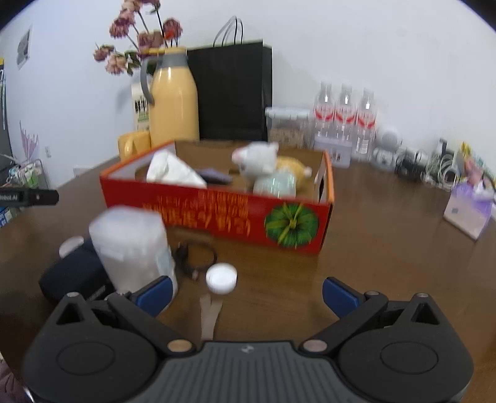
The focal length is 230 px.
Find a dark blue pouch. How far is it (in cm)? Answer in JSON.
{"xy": [74, 273], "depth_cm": 17.5}
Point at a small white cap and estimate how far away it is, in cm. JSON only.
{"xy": [222, 277], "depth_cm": 21.8}
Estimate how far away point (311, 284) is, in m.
0.22
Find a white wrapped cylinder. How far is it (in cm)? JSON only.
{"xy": [130, 245], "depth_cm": 15.1}
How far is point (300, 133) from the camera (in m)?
0.55
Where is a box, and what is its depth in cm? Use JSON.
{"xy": [217, 214], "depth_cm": 26.3}
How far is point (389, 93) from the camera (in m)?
0.51
